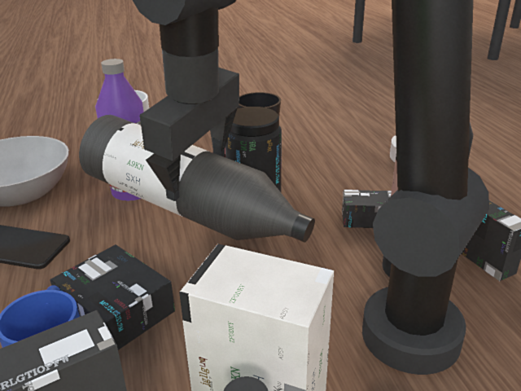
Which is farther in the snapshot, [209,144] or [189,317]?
[209,144]

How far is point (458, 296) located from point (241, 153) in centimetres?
31.8

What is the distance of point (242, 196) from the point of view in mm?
597

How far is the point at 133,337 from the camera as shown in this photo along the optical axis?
56.6 centimetres

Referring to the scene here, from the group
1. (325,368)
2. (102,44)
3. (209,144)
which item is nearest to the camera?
(325,368)

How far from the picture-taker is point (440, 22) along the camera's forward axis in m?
0.381

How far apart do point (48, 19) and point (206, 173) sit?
156.9cm

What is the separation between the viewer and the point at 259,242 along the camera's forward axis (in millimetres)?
716

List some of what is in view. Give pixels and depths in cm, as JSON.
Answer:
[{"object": "box", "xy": [119, 292], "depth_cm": 56.5}]

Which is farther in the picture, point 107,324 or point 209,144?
point 209,144

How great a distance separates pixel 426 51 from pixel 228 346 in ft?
0.860

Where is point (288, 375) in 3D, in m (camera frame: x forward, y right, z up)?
(0.380, 0.020, -0.129)

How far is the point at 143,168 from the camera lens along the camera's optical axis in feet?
2.110

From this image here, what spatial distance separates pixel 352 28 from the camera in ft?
5.590

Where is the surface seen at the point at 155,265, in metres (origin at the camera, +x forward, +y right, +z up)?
(0.676, -0.134, -0.090)

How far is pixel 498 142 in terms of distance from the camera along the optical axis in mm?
966

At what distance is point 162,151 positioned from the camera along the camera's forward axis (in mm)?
558

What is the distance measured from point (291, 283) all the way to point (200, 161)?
0.281 meters
